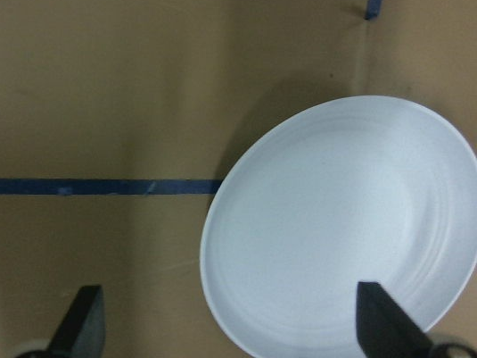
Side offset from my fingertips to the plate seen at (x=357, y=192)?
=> The lateral move that lines the hand up with the plate seen at (x=357, y=192) is 10.1 cm right.
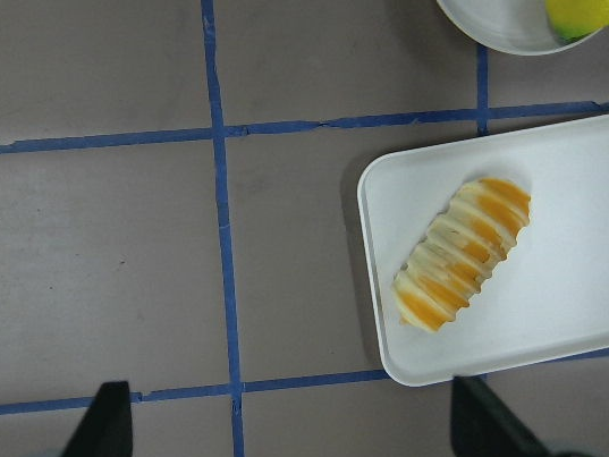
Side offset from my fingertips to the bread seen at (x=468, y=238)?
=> The lateral move that lines the hand up with the bread seen at (x=468, y=238) is 17.1 cm right.
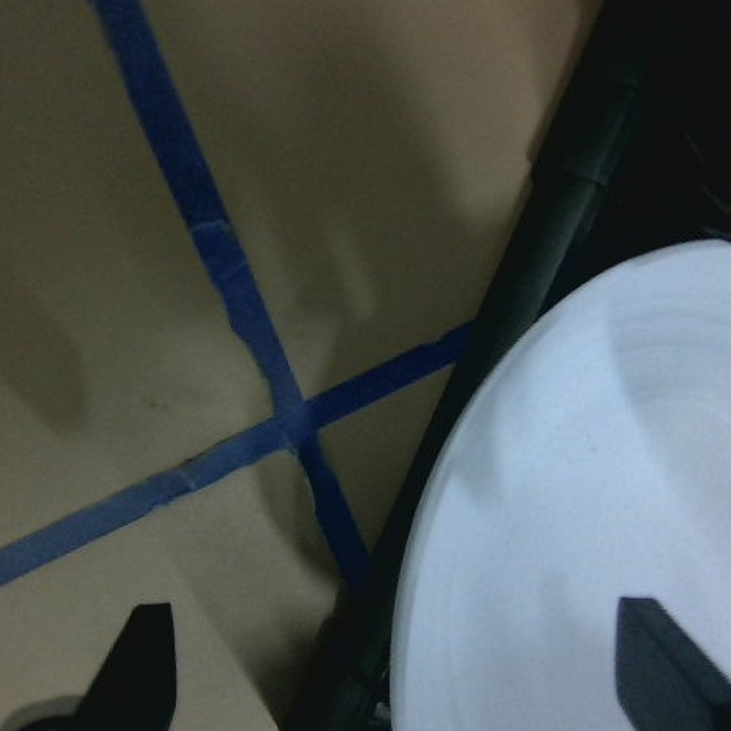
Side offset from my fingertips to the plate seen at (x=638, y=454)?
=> The lateral move that lines the hand up with the plate seen at (x=638, y=454) is 7.7 cm right.
